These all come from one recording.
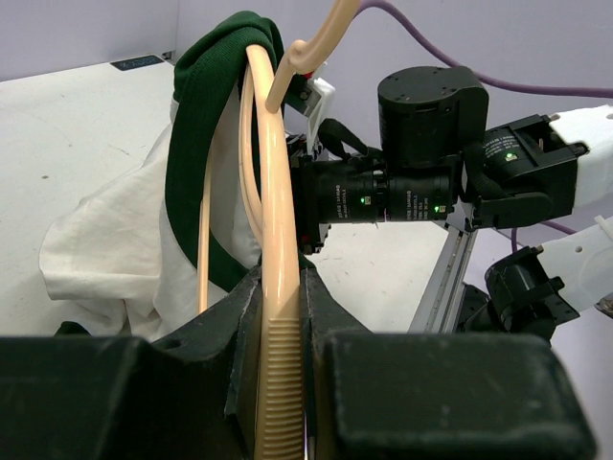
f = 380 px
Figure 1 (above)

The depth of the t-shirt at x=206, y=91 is 19.4 cm.
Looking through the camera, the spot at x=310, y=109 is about 30.5 cm away.
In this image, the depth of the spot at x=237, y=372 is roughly 7.5 cm.
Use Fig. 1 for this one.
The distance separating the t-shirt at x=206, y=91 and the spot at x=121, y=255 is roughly 19.8 cm.
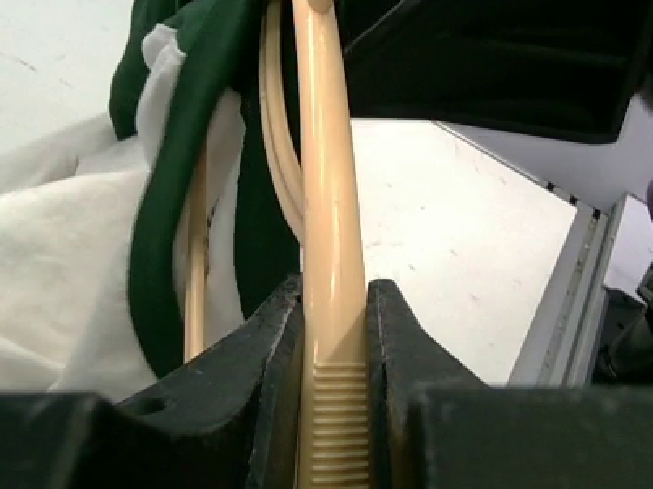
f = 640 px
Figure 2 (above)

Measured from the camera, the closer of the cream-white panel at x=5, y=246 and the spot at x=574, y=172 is the cream-white panel at x=5, y=246.
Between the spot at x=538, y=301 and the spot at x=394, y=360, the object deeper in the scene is the spot at x=538, y=301.
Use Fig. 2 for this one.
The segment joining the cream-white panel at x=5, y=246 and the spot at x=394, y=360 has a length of 28.5 cm.
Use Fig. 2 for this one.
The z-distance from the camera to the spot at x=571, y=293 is 56.4 cm.
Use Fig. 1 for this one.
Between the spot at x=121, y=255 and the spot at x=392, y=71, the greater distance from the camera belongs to the spot at x=392, y=71.
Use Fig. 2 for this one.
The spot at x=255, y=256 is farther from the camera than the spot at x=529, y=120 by 3.0 cm.
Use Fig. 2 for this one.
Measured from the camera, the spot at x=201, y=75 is 18.1 cm away.
